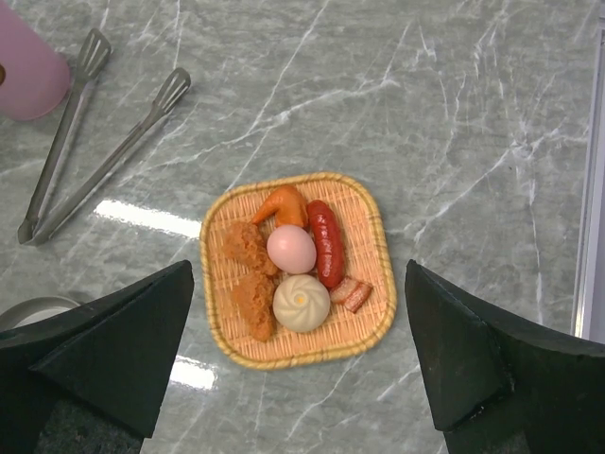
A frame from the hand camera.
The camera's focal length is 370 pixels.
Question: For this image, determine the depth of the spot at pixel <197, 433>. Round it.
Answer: 39 cm

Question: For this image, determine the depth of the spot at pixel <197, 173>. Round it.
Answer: 45 cm

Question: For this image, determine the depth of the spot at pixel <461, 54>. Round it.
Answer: 47 cm

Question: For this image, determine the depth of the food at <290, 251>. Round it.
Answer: 38 cm

